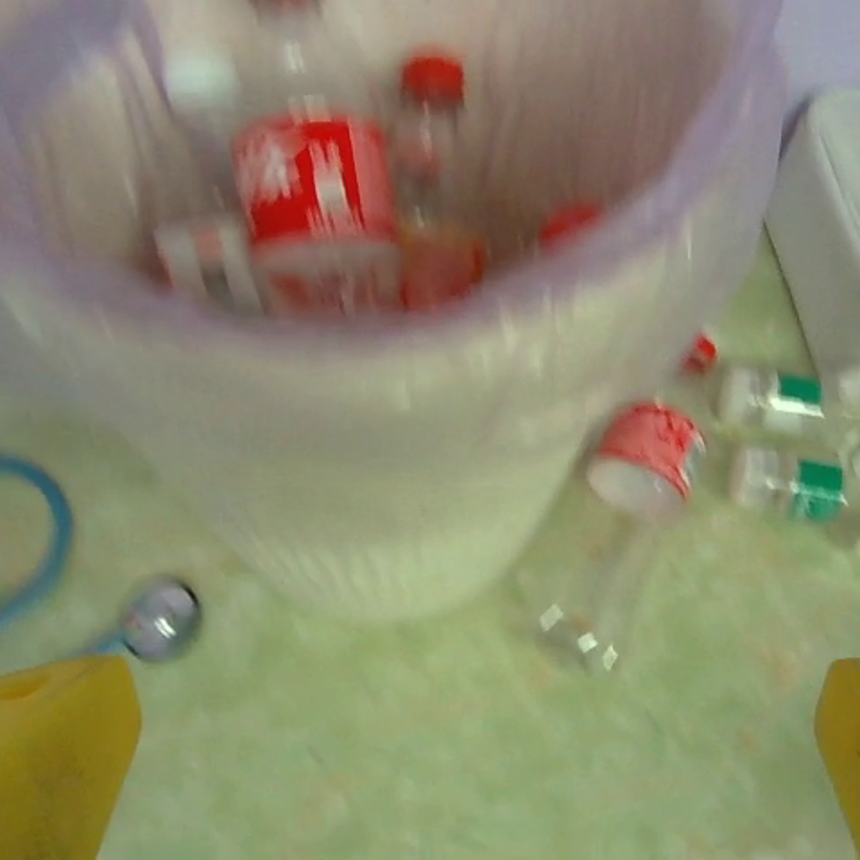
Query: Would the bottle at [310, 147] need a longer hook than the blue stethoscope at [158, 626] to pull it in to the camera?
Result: no
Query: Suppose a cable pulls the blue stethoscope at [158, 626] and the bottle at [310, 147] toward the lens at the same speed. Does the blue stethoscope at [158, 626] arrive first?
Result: no
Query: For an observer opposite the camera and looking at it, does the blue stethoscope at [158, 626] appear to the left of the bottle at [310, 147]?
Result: no
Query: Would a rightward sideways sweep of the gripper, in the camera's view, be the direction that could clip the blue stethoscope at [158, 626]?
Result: no
